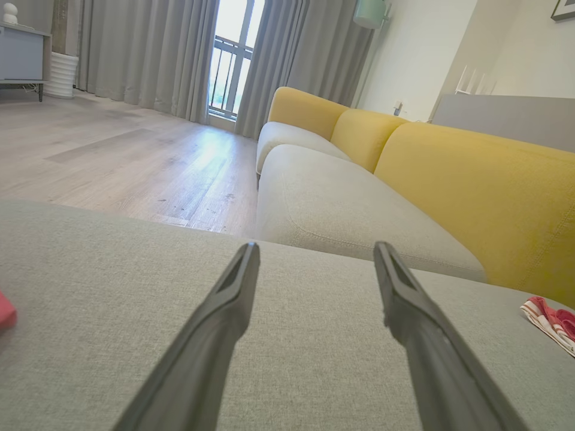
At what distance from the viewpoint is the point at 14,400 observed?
0.160 m

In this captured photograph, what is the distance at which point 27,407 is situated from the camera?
15.8cm

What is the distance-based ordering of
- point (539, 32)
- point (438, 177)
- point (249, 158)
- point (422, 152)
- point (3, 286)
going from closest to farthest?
1. point (3, 286)
2. point (438, 177)
3. point (422, 152)
4. point (539, 32)
5. point (249, 158)

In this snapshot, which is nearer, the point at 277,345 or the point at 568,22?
the point at 277,345

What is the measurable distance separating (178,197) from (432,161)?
3.710ft

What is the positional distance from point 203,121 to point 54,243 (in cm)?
345.0

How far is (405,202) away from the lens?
3.425 feet

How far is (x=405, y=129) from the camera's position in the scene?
1497 millimetres

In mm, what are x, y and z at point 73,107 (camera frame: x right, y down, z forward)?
(-1710, -868, 2493)

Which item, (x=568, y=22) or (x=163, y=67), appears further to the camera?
(x=163, y=67)

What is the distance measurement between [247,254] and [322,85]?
3.710 m

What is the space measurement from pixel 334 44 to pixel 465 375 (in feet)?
12.527

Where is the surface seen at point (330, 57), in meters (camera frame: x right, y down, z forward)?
(0.495, -1.796, 3.349)

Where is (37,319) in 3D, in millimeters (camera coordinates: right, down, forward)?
(-175, 73, 212)

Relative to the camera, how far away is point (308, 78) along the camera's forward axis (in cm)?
340.8

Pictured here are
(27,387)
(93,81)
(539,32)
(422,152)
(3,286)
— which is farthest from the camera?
(93,81)

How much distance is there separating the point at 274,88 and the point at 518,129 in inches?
108.72

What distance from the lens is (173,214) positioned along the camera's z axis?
1.255 m

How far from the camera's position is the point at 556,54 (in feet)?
4.272

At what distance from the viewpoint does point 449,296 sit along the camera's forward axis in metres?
0.404

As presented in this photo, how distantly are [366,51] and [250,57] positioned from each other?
1.329 metres

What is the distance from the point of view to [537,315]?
0.394 m

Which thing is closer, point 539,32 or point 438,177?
point 438,177
